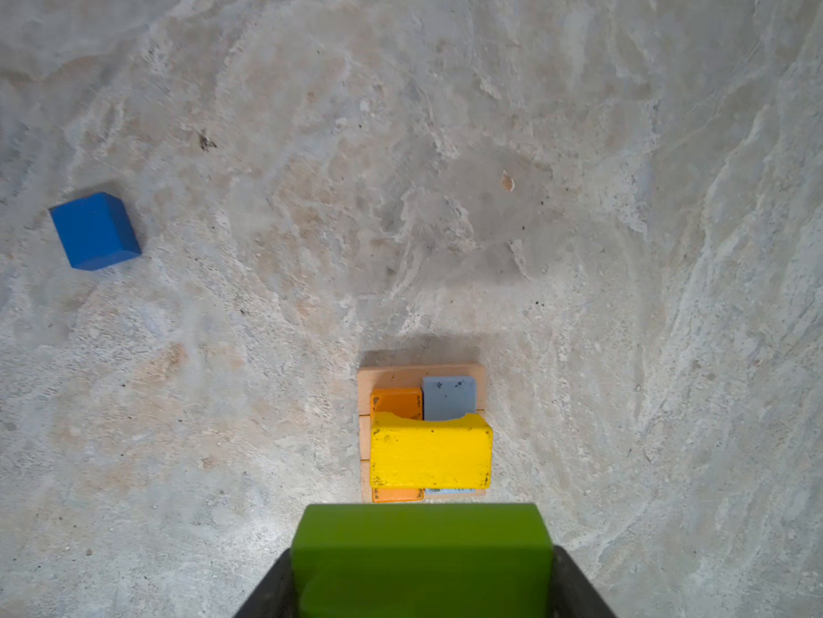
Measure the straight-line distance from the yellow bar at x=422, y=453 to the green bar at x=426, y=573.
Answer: 9.0 cm
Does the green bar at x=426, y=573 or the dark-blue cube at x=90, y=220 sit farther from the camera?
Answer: The dark-blue cube
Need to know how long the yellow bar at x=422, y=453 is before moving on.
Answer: 5.7 cm
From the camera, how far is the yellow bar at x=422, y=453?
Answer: 17.6 cm
